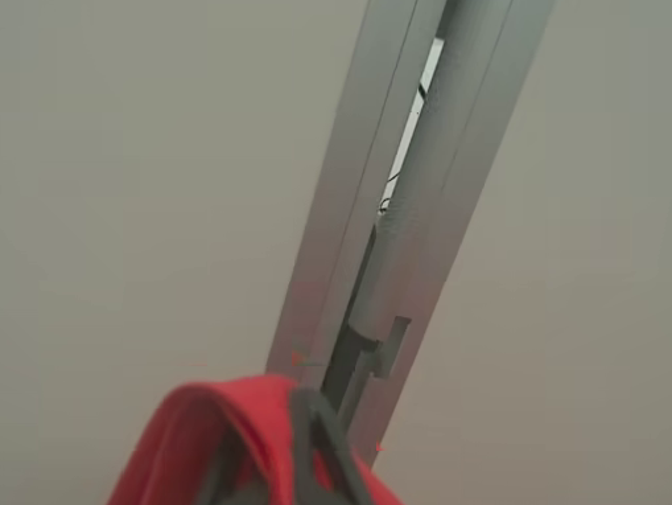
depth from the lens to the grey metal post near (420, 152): Depth: 12 inches.
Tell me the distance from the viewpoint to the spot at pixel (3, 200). Looks like 10 inches.
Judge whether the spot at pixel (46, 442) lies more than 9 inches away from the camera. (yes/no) Yes.
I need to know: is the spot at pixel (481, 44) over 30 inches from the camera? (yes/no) No.
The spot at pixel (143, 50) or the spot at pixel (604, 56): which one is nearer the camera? The spot at pixel (143, 50) is closest.
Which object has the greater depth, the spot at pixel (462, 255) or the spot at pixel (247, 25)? The spot at pixel (462, 255), by depth.
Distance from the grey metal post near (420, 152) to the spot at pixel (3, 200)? Estimated: 7 inches.
